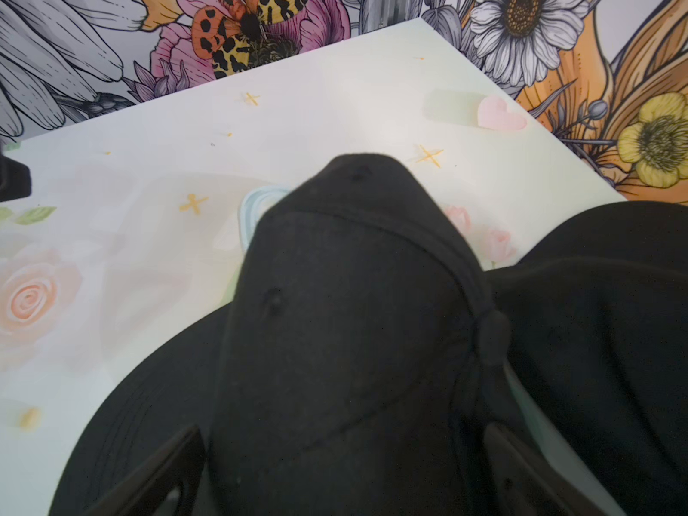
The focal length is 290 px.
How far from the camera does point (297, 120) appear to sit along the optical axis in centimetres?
30.0

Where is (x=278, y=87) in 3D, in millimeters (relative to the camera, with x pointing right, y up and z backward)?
(-72, 174, -326)

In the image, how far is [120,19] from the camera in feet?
0.963

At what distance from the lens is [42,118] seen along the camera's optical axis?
32.0cm

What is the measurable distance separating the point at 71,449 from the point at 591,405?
11.03 inches

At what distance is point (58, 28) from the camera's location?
27.9 cm

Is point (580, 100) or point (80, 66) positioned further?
point (80, 66)

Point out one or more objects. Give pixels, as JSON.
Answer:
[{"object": "black cap", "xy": [339, 313]}]

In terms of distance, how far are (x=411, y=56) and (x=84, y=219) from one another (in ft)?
1.216

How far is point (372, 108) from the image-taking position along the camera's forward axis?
0.308 metres

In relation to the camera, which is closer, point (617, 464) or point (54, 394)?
point (617, 464)

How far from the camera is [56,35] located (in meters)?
0.281

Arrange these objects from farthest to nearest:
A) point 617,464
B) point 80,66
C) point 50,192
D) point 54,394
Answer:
point 80,66
point 50,192
point 54,394
point 617,464

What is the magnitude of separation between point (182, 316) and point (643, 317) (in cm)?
26.0

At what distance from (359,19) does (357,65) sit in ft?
0.325

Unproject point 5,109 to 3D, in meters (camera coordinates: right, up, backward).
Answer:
(-0.348, 0.142, -0.302)

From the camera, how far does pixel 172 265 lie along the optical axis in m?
0.225

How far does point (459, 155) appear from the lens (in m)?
0.277
